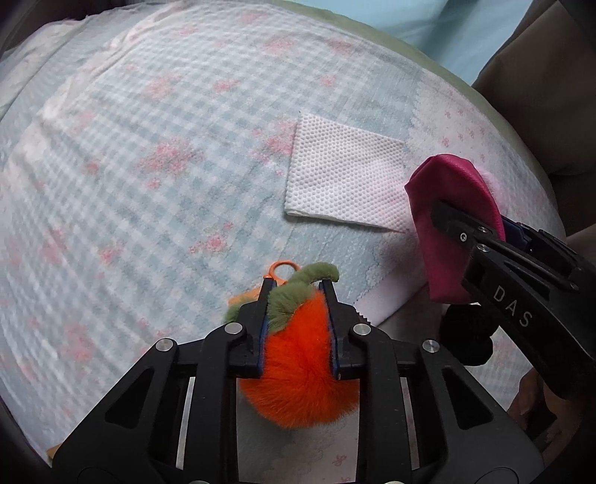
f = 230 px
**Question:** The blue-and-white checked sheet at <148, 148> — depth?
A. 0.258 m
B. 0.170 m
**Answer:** B

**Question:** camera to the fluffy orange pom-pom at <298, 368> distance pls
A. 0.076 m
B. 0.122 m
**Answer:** A

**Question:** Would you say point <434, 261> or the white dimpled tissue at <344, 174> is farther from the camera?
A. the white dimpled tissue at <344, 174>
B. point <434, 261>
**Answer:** A

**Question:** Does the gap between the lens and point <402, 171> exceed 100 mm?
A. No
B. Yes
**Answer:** B

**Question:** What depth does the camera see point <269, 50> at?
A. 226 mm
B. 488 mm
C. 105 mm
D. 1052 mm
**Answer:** A

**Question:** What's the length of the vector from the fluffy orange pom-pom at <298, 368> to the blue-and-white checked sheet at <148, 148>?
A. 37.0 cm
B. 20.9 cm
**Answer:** B

